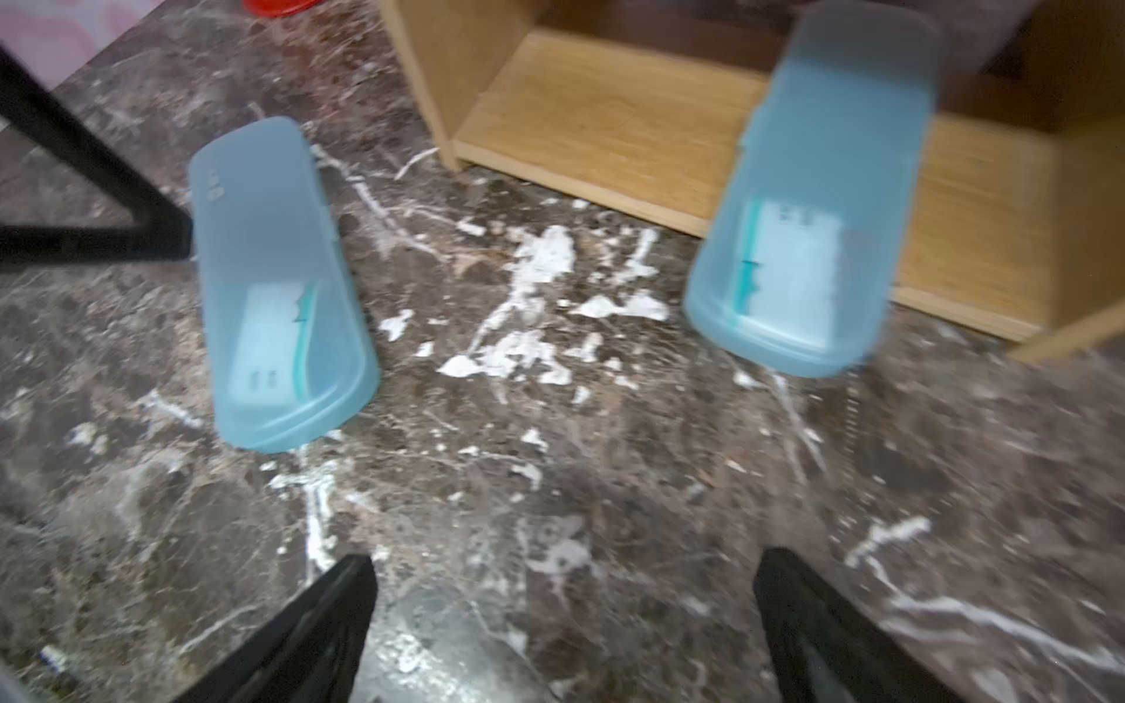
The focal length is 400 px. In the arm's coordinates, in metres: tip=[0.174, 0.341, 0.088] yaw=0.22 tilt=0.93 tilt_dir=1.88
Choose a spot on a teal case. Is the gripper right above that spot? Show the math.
Teal case: pixel (290, 352)
Where the gripper would land: (581, 570)
Gap right in the picture ≈ -0.143 m
Gap up in the picture ≈ 0.090 m
Picture right, in the arm's axes = (cos(yaw), sin(yaw)) = (cos(0.22), sin(0.22)) = (0.976, 0.218)
Picture up, in the arm's axes = (-sin(yaw), cos(yaw)) = (-0.218, 0.976)
Move = gap right * picture right + gap up * picture up = -0.143 * (0.976, 0.218) + 0.090 * (-0.218, 0.976) = (-0.159, 0.057) m
Goal = tip + move = (0.174, 0.341) + (-0.159, 0.057) = (0.015, 0.398) m
Distance to move = sqrt((-0.159)^2 + 0.057^2) = 0.169 m
Lined up (within 0.02 m)? 0.169 >= 0.02, so no
